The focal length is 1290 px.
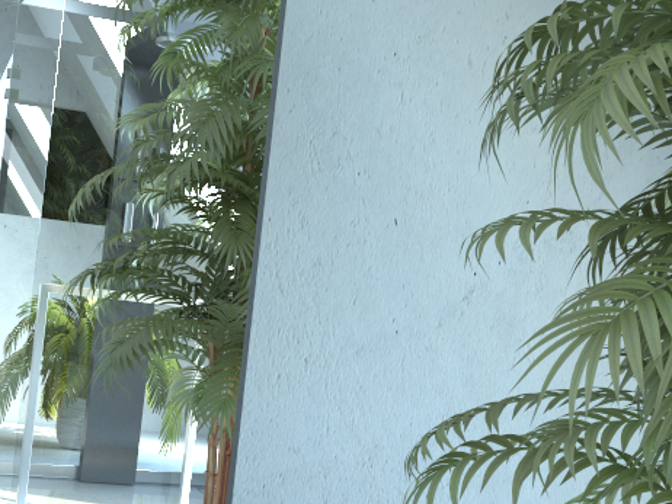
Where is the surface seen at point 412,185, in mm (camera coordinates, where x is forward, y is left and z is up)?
(2666, -154, 136)

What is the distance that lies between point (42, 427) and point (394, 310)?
0.75m

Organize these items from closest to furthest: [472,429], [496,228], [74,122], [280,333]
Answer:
1. [496,228]
2. [74,122]
3. [280,333]
4. [472,429]

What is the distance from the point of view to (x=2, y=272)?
92.1 inches

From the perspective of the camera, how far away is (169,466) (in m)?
2.47

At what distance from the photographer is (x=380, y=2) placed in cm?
263

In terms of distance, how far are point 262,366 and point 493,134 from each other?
34.5 inches

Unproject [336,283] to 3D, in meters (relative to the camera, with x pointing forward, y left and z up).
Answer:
(2.60, 0.00, -0.06)

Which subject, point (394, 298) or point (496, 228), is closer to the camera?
point (496, 228)

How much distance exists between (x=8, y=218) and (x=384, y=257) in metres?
0.77

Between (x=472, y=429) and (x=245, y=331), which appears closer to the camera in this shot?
(x=245, y=331)

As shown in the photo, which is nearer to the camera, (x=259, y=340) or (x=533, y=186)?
(x=259, y=340)

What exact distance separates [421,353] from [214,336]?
1.47 feet

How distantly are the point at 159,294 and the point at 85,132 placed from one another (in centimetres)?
34

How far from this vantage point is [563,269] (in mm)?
2815

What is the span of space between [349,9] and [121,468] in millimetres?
1015

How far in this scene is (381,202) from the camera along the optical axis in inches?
104

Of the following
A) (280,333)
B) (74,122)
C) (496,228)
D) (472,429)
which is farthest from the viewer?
(472,429)

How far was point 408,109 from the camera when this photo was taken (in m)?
2.66

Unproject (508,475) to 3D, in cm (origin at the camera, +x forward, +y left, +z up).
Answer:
(276, -36, -48)

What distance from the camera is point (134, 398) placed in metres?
2.44

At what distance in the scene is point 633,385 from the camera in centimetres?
289

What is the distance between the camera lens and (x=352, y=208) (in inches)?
103
